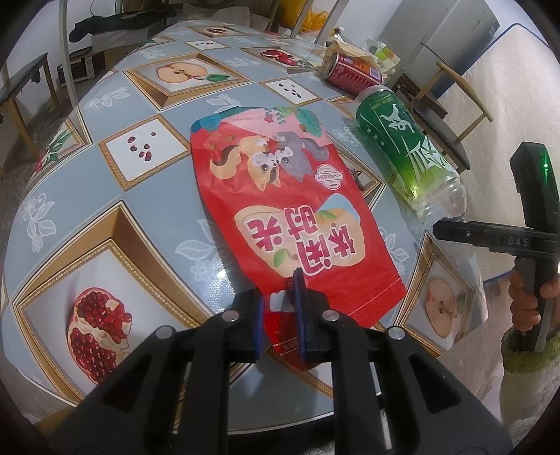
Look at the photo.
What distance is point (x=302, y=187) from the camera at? 166 mm.
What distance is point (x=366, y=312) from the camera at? 136 mm.
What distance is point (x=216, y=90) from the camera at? 205 mm.
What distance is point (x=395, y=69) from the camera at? 1175 mm.
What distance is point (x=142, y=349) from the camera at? 52 mm.
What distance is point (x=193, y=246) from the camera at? 124 mm.
